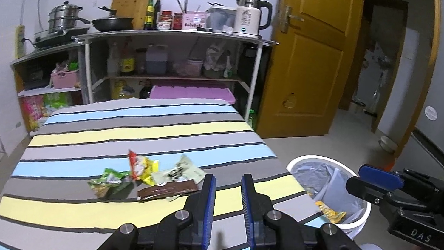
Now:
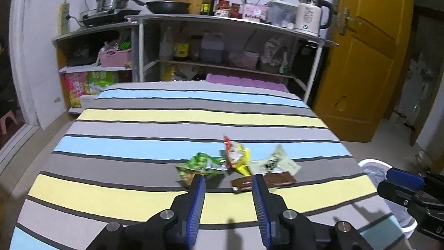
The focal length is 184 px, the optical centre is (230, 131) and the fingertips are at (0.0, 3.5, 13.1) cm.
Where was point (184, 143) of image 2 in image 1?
[105, 160]
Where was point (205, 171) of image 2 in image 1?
[105, 184]
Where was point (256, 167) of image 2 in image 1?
[159, 177]
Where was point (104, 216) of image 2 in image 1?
[45, 225]
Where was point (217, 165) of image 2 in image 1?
[118, 178]
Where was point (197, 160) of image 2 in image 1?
[103, 175]
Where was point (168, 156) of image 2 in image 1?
[91, 172]
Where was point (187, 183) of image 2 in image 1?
[99, 195]
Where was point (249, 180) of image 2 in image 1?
[154, 189]
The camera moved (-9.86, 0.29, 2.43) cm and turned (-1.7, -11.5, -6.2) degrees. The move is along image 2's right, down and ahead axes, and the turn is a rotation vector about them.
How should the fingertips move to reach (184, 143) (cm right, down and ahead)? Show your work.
In image 1: (105, 160)
Lens distortion: too large to triangulate
Depth ≈ 29.6 cm
Right of the camera ≈ -7.6 cm
Down from the camera ≈ 1.9 cm
Offset = (right, down, depth) - fingertips = (-7.6, 1.9, 29.6) - (0.0, 3.5, 13.1) = (-7.6, -1.6, 16.5) cm
Between the fingers? no
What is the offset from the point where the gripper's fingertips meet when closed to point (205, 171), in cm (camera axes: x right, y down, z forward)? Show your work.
In image 1: (105, 184)
Lens distortion: too large to triangulate
Depth ≈ 19.7 cm
Right of the camera = (x - centre x) * depth / focal length = (205 - 230) * 19.7 / 184 = -2.7 cm
Down from the camera = (y - centre y) * depth / focal length = (171 - 131) * 19.7 / 184 = 4.3 cm
Offset = (right, down, depth) - fingertips = (-2.7, 4.3, 19.7) - (0.0, 3.5, 13.1) = (-2.7, 0.8, 6.6) cm
Between the fingers? no
